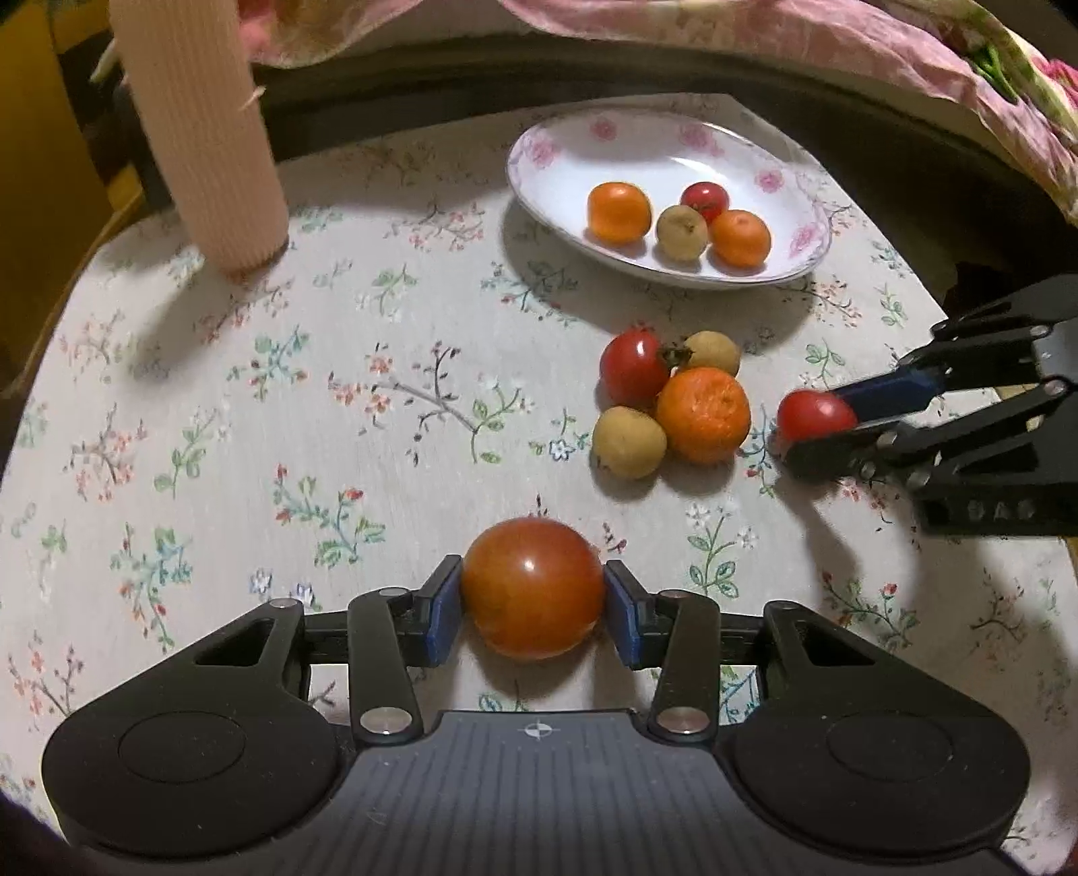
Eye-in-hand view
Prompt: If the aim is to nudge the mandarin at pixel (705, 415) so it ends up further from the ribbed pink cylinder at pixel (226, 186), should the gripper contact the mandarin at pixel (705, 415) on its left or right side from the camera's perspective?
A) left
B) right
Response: A

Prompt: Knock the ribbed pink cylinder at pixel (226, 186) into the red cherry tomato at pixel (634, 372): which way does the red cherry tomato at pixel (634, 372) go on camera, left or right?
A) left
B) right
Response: B

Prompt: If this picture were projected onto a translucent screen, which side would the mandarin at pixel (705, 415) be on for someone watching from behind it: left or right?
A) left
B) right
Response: A

